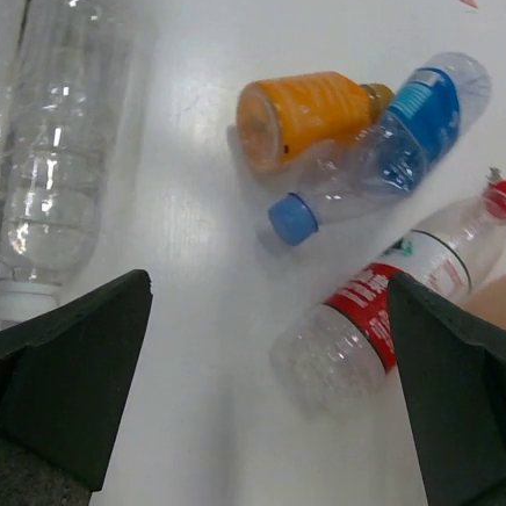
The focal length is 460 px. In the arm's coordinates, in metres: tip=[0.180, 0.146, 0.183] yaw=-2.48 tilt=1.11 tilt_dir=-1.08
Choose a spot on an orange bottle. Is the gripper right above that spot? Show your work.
Orange bottle: pixel (288, 114)
Going straight down, the gripper lands at: (196, 302)
Offset right in the picture ≈ 0.044 m
Offset up in the picture ≈ 0.115 m
Picture right, in the arm's axes = (cos(yaw), sin(yaw)) = (cos(-2.48), sin(-2.48)) = (-0.789, -0.614)
Picture up, in the arm's axes = (-sin(yaw), cos(yaw)) = (0.614, -0.789)
Move = offset right × picture right + offset up × picture up = 0.044 × (-0.789, -0.614) + 0.115 × (0.614, -0.789) = (0.036, -0.118) m
Goal = tip + move = (0.180, 0.146) + (0.036, -0.118) = (0.216, 0.028) m
Length of the move = √(0.036² + (-0.118)²) = 0.123 m
Lined up (within 0.02 m)? 0.123 ≥ 0.02, so no
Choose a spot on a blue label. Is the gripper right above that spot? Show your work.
Blue label: pixel (427, 105)
Going straight down, the gripper lands at: (196, 302)
Offset right in the picture ≈ 0.148 m
Offset up in the picture ≈ 0.137 m
Picture right, in the arm's axes = (cos(yaw), sin(yaw)) = (cos(-2.48), sin(-2.48)) = (-0.789, -0.614)
Picture up, in the arm's axes = (-sin(yaw), cos(yaw)) = (0.614, -0.789)
Move = offset right × picture right + offset up × picture up = 0.148 × (-0.789, -0.614) + 0.137 × (0.614, -0.789) = (-0.033, -0.199) m
Goal = tip + move = (0.180, 0.146) + (-0.033, -0.199) = (0.147, -0.053) m
Length of the move = √((-0.033)² + (-0.199)²) = 0.202 m
Lined up (within 0.02 m)? 0.202 ≥ 0.02, so no
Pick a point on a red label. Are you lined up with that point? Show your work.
Red label: pixel (360, 300)
Going straight down, the gripper lands at: (196, 302)
Offset right in the picture ≈ 0.096 m
Offset up in the picture ≈ 0.001 m
Picture right, in the arm's axes = (cos(yaw), sin(yaw)) = (cos(-2.48), sin(-2.48)) = (-0.789, -0.614)
Picture up, in the arm's axes = (-sin(yaw), cos(yaw)) = (0.614, -0.789)
Move = offset right × picture right + offset up × picture up = 0.096 × (-0.789, -0.614) + 0.001 × (0.614, -0.789) = (-0.075, -0.060) m
Goal = tip + move = (0.180, 0.146) + (-0.075, -0.060) = (0.105, 0.086) m
Length of the move = √((-0.075)² + (-0.060)²) = 0.096 m
Lined up (within 0.02 m)? 0.096 ≥ 0.02, so no
